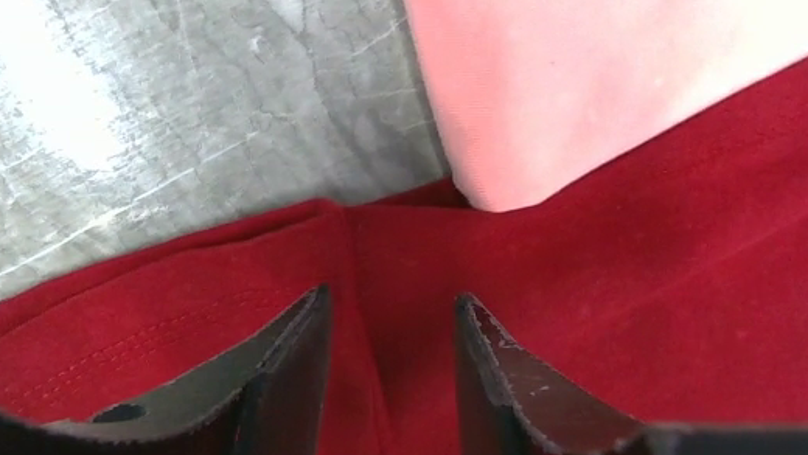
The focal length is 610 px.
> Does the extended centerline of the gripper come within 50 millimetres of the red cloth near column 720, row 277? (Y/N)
N
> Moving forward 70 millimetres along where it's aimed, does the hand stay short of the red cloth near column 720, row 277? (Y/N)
N
